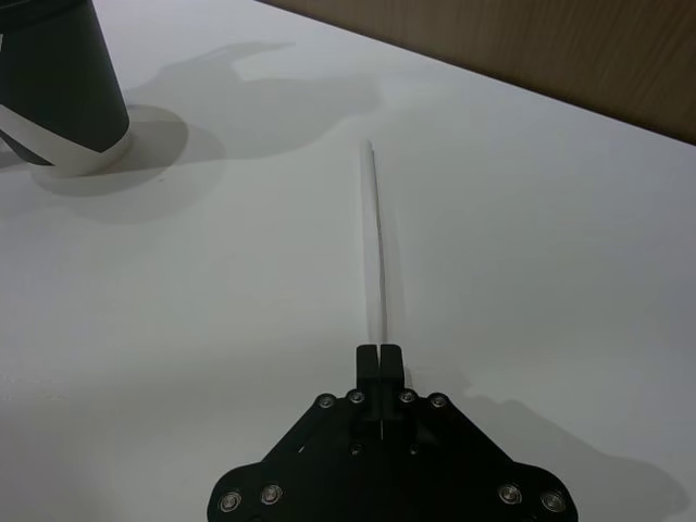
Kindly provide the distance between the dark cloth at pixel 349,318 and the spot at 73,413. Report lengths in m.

I'd need a view that shows the dark cloth, and this one doesn't.

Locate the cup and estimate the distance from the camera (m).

56,87, 0.210 m

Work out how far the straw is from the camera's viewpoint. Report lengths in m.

The camera is 0.227 m from the straw.

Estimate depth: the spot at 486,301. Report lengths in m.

I'd estimate 0.205 m.

